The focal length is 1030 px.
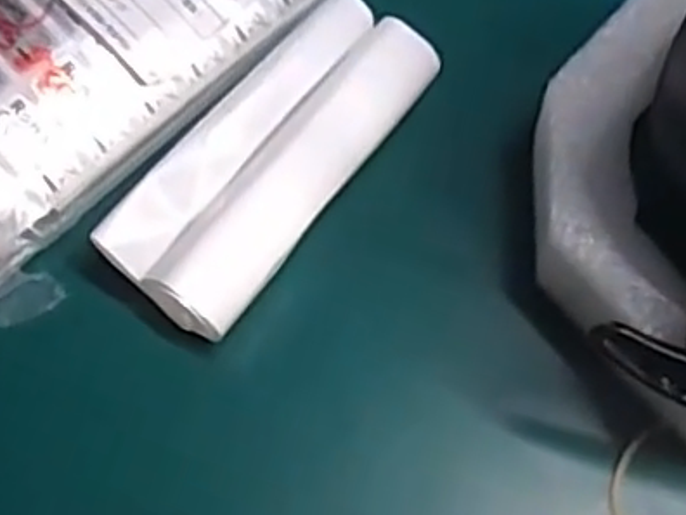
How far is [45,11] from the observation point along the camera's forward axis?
308mm

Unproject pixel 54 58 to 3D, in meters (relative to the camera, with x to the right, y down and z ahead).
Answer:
(-0.086, -0.060, 0.304)

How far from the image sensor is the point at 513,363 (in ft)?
0.97

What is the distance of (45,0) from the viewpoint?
309 mm

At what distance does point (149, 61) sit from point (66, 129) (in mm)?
33

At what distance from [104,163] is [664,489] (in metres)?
0.18

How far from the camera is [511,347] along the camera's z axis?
296 mm

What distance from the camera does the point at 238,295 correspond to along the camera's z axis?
11.06 inches

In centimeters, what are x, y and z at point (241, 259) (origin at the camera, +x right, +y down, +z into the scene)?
(-2.8, 0.0, 28.2)

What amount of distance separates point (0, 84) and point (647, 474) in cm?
21.3

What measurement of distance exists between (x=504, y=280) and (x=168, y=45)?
0.404ft

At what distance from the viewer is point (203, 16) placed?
31.4cm

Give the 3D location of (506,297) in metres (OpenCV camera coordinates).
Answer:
(0.047, 0.011, 0.299)

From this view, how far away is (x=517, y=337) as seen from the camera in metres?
0.30

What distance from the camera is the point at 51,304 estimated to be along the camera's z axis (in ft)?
0.98

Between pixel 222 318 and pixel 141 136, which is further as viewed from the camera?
pixel 141 136

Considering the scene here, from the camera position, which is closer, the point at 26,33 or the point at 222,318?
the point at 222,318

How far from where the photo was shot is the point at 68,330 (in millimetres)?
296

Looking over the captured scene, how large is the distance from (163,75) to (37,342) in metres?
0.09
